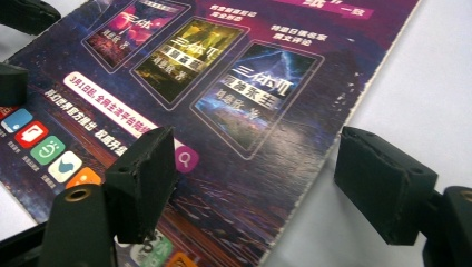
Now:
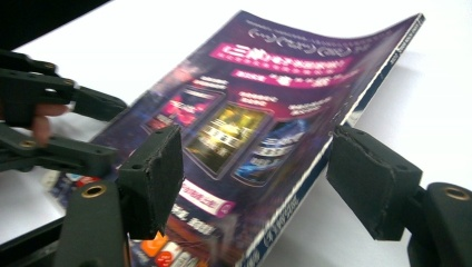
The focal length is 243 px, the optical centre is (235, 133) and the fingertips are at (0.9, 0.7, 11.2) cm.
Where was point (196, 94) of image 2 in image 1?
[155, 5]
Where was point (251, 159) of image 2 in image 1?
[217, 90]
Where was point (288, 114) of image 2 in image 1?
[270, 36]
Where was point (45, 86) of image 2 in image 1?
out of view
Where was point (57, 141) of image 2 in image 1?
out of view
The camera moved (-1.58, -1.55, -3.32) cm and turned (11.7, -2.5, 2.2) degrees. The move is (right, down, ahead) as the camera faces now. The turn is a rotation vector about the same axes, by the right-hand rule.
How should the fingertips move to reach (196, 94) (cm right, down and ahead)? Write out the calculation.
Same point in image 1: (155, 5)
Lens distortion: small
Corrected for the turn = (155, 5) rotated by (-11.7, 2.5, -2.2) degrees = (169, 67)
Parallax in x = 169 - 196 = -27 px
Pixels from centre = 169 - 235 = -66 px
Depth = (focal length * move right - pixels from centre * move ahead) / parallax = (243 * (-1.58) - (-66) * (-3.32)) / (-27) = (-383.94 - 219.12) / (-27) = -603.06 / (-27) = 22.3 cm
Right of the camera = (x - centre x) * depth / focal length = (196 - 235) * 22.3 / 243 = -3.6 cm
Down from the camera = (y - centre y) * depth / focal length = (94 - 133) * 22.3 / 243 = -3.6 cm
Offset = (right, down, depth) - fingertips = (-3.6, -3.6, 22.3) - (0.9, 0.7, 11.2) = (-4.5, -4.3, 11.1) cm
If I closed now, would that point be between the fingertips? no
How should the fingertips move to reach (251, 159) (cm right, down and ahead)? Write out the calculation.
Same point in image 1: (217, 90)
Lens distortion: small
Corrected for the turn = (217, 90) rotated by (-11.7, 2.5, -2.2) degrees = (227, 141)
Parallax in x = 227 - 251 = -24 px
Pixels from centre = 227 - 235 = -8 px
Depth = (focal length * move right - pixels from centre * move ahead) / parallax = (243 * (-1.58) - (-8) * (-3.32)) / (-24) = (-383.94 - 26.56) / (-24) = -410.5 / (-24) = 17.1 cm
Right of the camera = (x - centre x) * depth / focal length = (251 - 235) * 17.1 / 243 = 1.1 cm
Down from the camera = (y - centre y) * depth / focal length = (159 - 133) * 17.1 / 243 = 1.8 cm
Offset = (right, down, depth) - fingertips = (1.1, 1.8, 17.1) - (0.9, 0.7, 11.2) = (0.2, 1.1, 5.9) cm
If I closed now, would that point be between the fingertips? no
